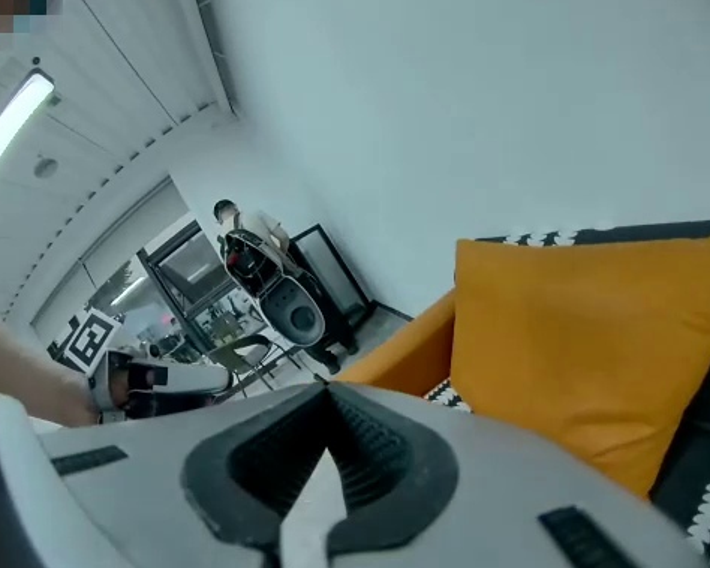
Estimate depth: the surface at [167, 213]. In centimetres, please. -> Depth: 210 centimetres.
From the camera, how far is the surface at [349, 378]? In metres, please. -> Its depth is about 0.60 metres.
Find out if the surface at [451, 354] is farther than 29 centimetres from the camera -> yes
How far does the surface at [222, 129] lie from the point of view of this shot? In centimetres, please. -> The depth is 179 centimetres.
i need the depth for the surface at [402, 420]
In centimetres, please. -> Approximately 7 centimetres.
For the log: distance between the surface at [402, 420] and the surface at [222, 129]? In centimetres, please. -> About 274 centimetres.
